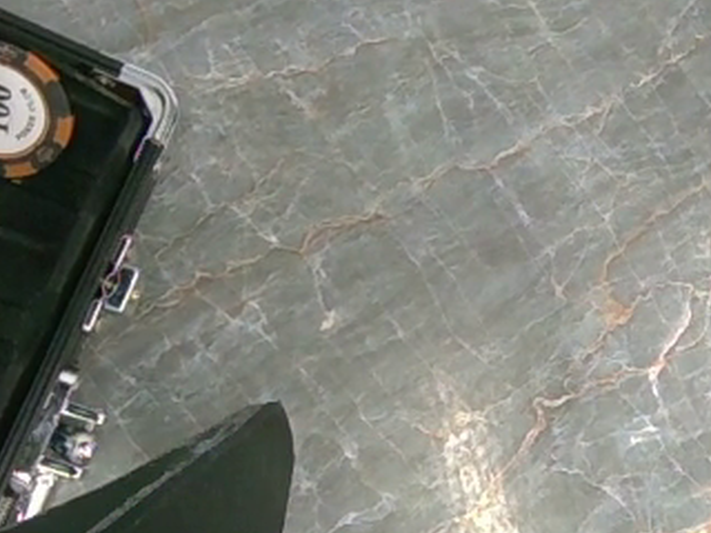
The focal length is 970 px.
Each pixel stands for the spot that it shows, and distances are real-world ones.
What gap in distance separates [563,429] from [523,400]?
1.8 cm

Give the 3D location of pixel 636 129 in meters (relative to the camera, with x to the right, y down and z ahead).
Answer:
(0.109, -0.054, 0.364)

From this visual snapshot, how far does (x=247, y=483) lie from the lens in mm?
134

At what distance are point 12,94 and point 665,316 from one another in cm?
22.7

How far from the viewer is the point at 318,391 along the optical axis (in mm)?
325

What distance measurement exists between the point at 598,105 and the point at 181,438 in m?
0.191

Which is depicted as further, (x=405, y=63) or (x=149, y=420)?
(x=405, y=63)

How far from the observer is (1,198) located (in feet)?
0.998

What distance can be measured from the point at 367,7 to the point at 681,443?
19.6cm

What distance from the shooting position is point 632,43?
0.369m

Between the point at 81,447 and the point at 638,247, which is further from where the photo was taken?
the point at 638,247

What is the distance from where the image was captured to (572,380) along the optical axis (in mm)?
342

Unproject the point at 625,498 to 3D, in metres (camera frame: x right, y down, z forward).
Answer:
(0.098, 0.085, 0.339)

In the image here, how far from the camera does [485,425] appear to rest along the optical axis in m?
0.334

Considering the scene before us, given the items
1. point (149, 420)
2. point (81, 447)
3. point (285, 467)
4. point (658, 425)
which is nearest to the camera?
point (285, 467)

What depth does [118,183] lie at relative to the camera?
286 mm

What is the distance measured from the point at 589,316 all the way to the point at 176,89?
16.1cm

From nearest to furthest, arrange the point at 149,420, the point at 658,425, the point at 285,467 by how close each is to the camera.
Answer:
the point at 285,467, the point at 149,420, the point at 658,425

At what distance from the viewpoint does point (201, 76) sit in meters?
0.335

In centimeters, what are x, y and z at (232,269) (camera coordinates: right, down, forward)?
(-3.7, 0.1, 32.6)

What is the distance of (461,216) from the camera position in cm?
34.4

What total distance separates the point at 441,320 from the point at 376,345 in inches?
0.95

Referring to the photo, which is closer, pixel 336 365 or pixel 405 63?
pixel 336 365
